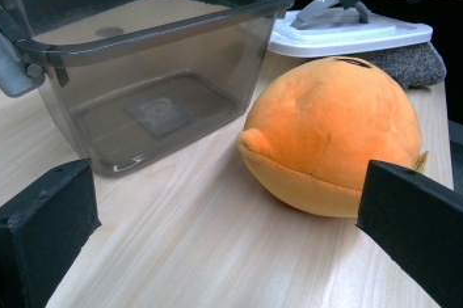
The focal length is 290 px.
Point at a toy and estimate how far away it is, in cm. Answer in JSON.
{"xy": [332, 121], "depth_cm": 17.9}
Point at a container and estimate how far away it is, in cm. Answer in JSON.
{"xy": [144, 59], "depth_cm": 19.6}
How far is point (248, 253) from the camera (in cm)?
21.2
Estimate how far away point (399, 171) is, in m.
0.079
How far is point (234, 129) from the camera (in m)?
0.316
